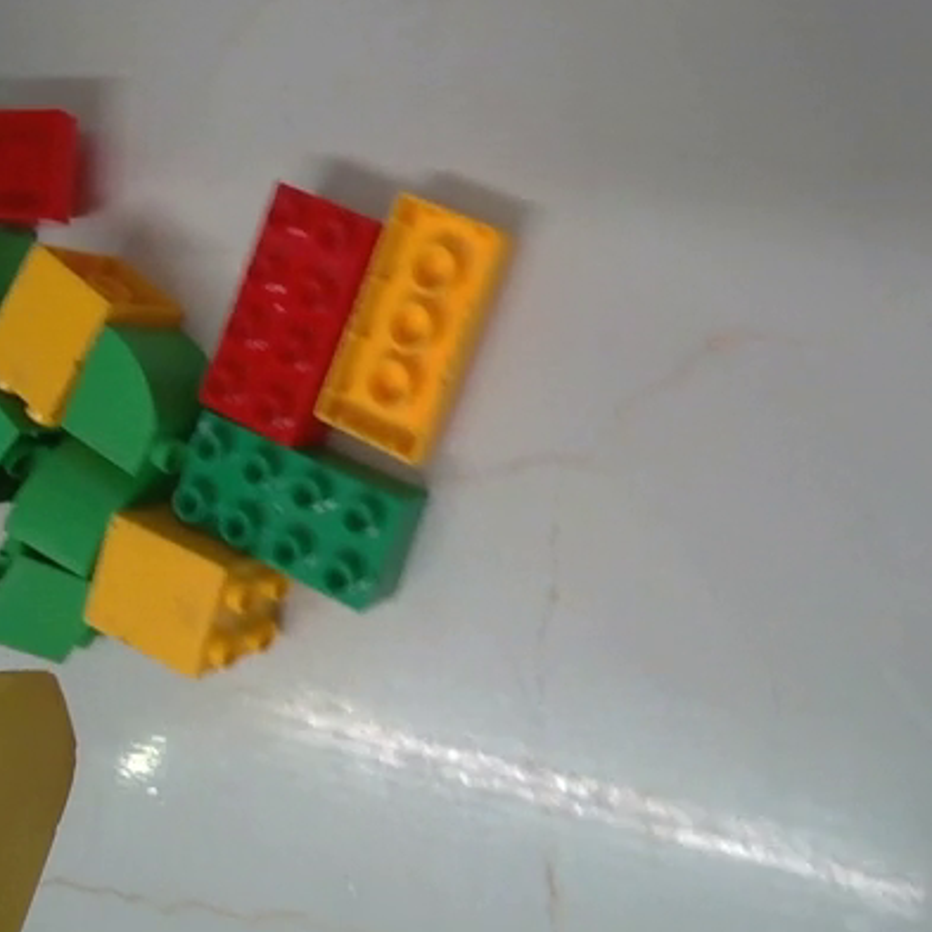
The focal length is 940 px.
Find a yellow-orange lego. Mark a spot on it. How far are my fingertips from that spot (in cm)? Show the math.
Where the fingertips would meet: pixel (530, 722), depth ≈ 9.4 cm
Yellow-orange lego: pixel (435, 269), depth ≈ 23.8 cm
Ahead = object depth − fingertip depth = 23.8 − 9.4 = 14.4 cm
Right of the fingertips ≈ -2.2 cm
Down from the fingertips ≈ -6.4 cm
Straight-line distance = √(ahead² + right² + down²) = √(14.4² + (-2.2)² + (-6.4)²) = 15.9 cm
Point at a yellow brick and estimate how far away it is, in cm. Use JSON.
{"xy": [65, 295], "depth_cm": 25.3}
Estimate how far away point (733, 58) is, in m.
0.23
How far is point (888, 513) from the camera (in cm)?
21.6
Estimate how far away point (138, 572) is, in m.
0.24
